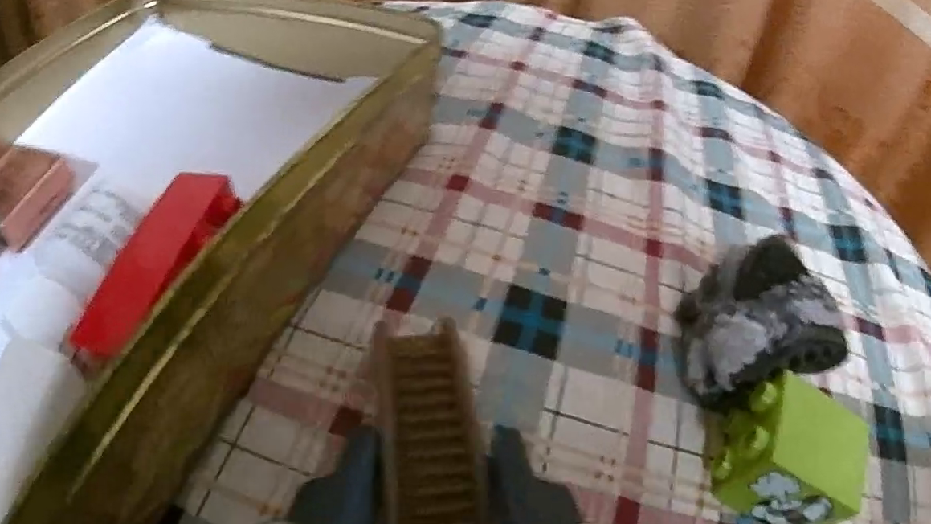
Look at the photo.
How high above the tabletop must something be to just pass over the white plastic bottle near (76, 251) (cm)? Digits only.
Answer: 5
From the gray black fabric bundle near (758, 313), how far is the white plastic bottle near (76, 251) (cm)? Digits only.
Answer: 20
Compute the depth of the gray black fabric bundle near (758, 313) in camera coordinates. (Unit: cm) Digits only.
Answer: 13
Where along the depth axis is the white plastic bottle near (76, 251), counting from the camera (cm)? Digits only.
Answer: 10
